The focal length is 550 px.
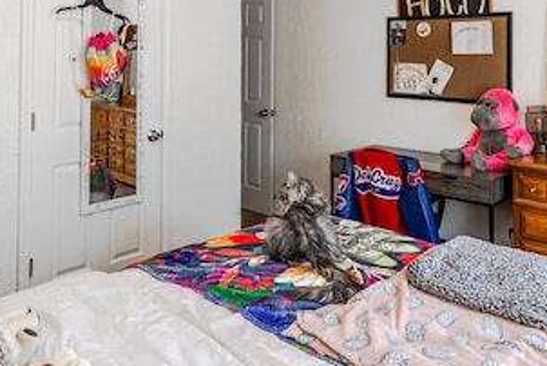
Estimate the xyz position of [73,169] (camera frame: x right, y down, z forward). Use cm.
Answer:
(-114, -9, 317)

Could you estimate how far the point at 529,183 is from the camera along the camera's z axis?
302cm

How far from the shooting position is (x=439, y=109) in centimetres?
376

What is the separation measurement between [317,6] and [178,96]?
155cm

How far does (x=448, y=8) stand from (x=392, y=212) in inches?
59.8

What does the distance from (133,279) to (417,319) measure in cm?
97

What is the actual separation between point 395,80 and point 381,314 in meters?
2.63

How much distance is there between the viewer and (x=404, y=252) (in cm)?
218

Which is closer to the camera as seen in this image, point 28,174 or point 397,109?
point 28,174

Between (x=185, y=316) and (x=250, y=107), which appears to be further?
(x=250, y=107)

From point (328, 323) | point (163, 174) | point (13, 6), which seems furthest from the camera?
point (163, 174)

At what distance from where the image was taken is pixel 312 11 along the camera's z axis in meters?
4.42

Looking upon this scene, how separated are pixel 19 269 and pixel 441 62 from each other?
9.49 ft

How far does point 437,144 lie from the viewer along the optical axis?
380cm

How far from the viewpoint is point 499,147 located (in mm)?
3279

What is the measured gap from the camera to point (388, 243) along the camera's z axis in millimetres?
2286

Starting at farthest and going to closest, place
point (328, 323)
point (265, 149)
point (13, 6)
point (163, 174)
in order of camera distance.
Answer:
point (265, 149) > point (163, 174) > point (13, 6) > point (328, 323)

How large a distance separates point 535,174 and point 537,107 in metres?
0.54

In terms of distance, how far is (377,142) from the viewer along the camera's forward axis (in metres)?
4.15

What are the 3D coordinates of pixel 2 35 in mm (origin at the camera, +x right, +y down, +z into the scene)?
(-1388, -761, 2767)

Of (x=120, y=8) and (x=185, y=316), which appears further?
(x=120, y=8)

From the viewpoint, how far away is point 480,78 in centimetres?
352

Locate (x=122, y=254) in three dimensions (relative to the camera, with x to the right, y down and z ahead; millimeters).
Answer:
(-926, 424, 3470)
